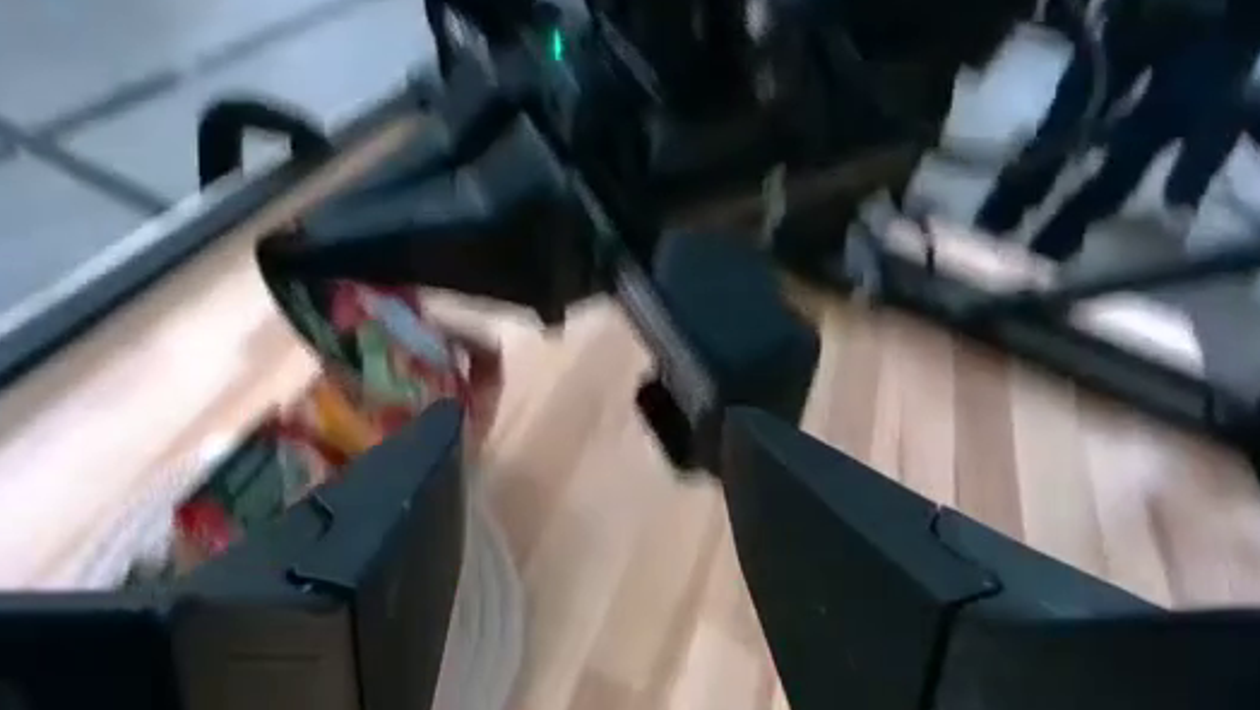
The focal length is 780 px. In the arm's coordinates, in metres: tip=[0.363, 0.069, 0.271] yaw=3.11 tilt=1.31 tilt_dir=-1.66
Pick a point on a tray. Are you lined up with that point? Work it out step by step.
Tray: pixel (494, 626)
Going straight down, the gripper lands: below the picture
Gap right in the picture ≈ 0.022 m
Gap up in the picture ≈ 0.125 m
Picture right, in the arm's axes = (cos(yaw), sin(yaw)) = (cos(3.11), sin(3.11)) = (-1.000, 0.032)
Picture up, in the arm's axes = (-sin(yaw), cos(yaw)) = (-0.032, -1.000)
Move = gap right × picture right + gap up × picture up = 0.022 × (-1.000, 0.032) + 0.125 × (-0.032, -1.000) = (-0.026, -0.124) m
Goal = tip + move = (0.363, 0.069) + (-0.026, -0.124) = (0.337, -0.055) m
Length of the move = √((-0.026)² + (-0.124)²) = 0.127 m
Lined up (within 0.02 m)? 0.127 ≥ 0.02, so no
